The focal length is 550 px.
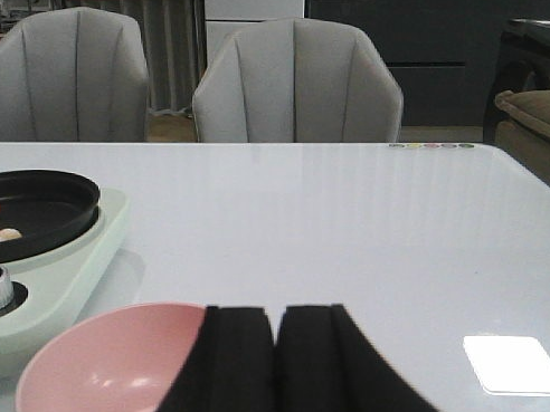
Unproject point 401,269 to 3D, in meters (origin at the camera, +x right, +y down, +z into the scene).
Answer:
(0.124, 0.062, 0.541)

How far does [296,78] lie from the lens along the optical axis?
134.9cm

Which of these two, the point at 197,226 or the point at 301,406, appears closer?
the point at 301,406

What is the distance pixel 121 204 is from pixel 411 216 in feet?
1.104

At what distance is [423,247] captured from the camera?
23.07 inches

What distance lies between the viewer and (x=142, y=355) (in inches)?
13.95

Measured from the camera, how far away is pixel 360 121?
1.291m

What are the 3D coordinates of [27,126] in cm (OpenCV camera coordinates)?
(-72.4, -23.2, 160.3)

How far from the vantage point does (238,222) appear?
637 mm

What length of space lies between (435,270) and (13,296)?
37.3 centimetres

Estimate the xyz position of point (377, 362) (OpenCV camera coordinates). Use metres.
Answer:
(0.016, 0.025, 0.090)

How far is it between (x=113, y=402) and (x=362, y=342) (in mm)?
279

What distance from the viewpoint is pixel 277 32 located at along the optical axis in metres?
1.334

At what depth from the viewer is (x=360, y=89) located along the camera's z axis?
4.221 feet

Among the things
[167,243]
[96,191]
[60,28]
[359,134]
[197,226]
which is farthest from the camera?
[60,28]

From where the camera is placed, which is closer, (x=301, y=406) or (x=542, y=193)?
(x=301, y=406)

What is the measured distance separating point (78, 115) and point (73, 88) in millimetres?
79

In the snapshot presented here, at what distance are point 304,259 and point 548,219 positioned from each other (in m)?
0.307

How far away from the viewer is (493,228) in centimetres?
63.1

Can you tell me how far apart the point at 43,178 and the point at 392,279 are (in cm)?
36.0

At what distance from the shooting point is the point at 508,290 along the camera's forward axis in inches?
20.00

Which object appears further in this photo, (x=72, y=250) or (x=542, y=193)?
(x=542, y=193)

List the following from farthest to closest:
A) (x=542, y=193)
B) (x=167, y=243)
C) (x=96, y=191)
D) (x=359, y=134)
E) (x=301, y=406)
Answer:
1. (x=359, y=134)
2. (x=542, y=193)
3. (x=167, y=243)
4. (x=96, y=191)
5. (x=301, y=406)
